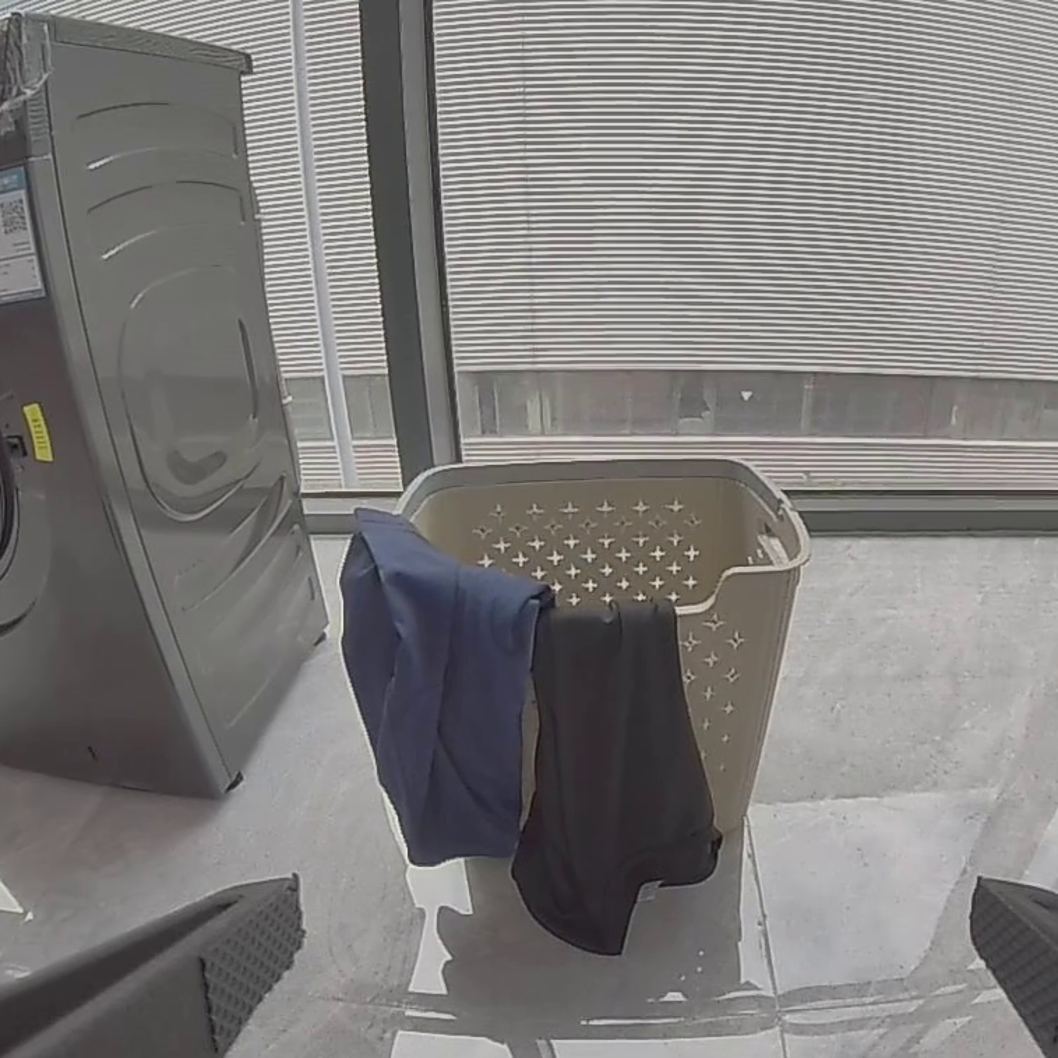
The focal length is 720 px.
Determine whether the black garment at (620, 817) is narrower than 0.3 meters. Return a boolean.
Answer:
true
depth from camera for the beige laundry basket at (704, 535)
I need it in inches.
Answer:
33.0 inches
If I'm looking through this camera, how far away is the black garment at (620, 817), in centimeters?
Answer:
62.6 centimeters
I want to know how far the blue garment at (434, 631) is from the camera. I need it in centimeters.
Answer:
54.1 centimeters
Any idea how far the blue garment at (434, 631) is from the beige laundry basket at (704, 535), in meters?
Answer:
0.387 meters
